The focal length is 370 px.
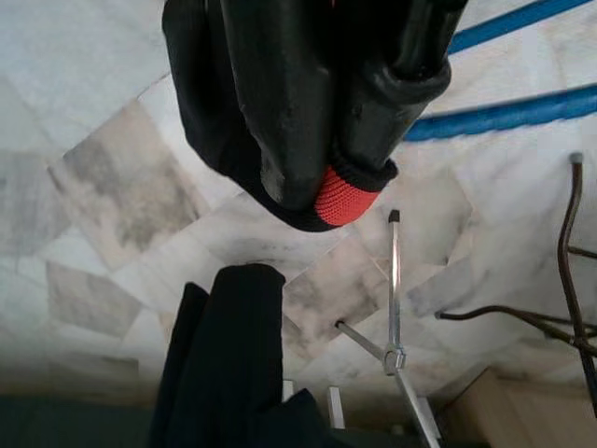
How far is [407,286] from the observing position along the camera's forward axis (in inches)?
43.55

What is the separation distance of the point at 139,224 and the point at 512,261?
104.4cm

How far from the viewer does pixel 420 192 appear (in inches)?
36.30

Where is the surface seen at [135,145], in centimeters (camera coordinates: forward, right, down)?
(82.2, -36.1, -19.2)

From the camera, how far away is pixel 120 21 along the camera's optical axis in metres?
0.681

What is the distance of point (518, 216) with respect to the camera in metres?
0.982

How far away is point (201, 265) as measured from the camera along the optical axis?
1.033 metres

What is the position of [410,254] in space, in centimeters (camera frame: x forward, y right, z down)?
(103.4, 31.3, 6.3)

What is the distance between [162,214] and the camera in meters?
0.928

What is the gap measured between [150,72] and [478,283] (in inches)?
40.83

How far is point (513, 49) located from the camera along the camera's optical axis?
75.3 cm

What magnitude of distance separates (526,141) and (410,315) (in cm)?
60.8

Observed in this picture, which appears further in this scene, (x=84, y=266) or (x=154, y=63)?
(x=84, y=266)

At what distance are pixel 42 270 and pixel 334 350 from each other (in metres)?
0.919

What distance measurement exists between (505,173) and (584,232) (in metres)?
0.372

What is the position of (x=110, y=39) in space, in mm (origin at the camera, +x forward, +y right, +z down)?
(699, -356, -364)

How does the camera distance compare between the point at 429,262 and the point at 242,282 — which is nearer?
the point at 242,282

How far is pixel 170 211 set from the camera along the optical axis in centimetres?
92.5

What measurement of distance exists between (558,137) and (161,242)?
101.2 cm

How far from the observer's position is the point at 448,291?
1.131 m
